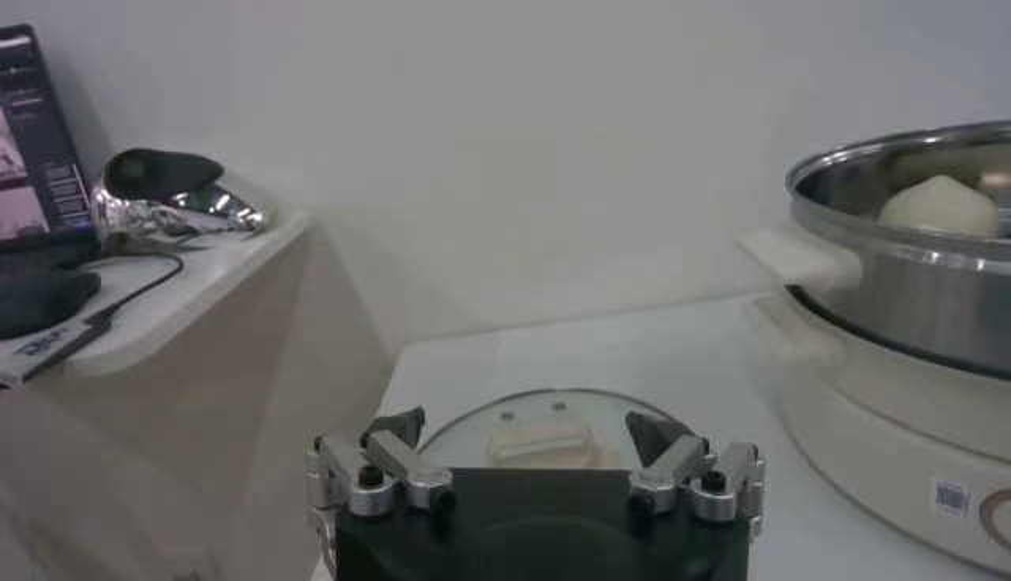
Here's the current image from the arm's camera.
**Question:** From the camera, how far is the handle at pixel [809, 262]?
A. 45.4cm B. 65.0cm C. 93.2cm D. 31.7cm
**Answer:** D.

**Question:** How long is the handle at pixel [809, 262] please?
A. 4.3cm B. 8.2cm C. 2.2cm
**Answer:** B.

